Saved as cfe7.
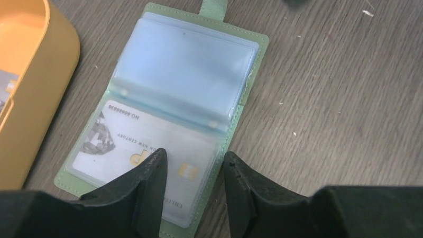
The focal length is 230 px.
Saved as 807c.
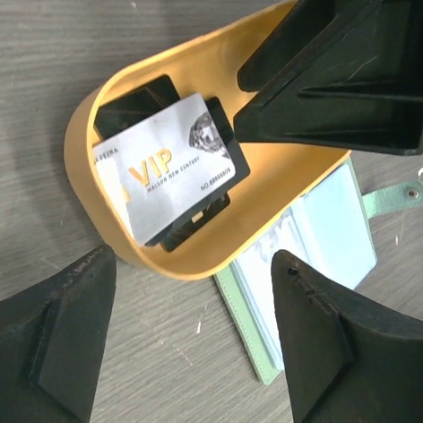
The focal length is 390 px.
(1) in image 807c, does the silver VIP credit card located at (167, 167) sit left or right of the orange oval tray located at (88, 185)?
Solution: right
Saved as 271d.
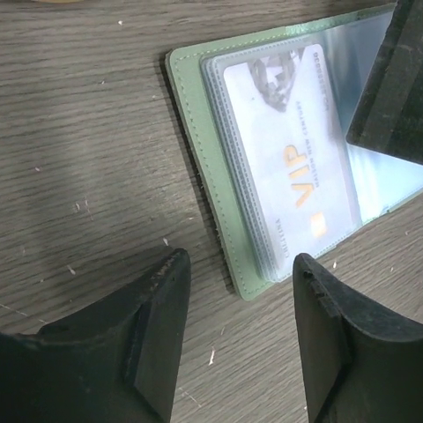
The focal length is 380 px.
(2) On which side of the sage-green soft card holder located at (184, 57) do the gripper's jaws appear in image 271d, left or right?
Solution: right
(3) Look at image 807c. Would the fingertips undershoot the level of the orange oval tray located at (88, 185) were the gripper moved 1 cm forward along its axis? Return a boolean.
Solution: true
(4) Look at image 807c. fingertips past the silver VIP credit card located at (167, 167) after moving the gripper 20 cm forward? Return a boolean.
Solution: true
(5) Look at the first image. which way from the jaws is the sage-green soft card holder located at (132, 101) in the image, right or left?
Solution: left
